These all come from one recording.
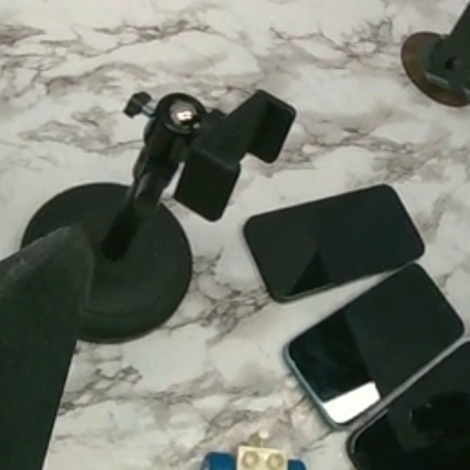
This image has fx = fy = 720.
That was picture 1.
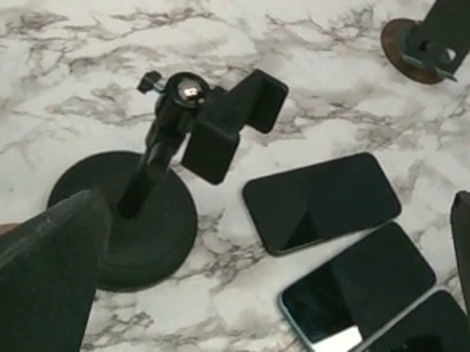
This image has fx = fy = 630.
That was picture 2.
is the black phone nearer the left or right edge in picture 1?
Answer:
Right.
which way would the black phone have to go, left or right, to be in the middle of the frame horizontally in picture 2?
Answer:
Left.
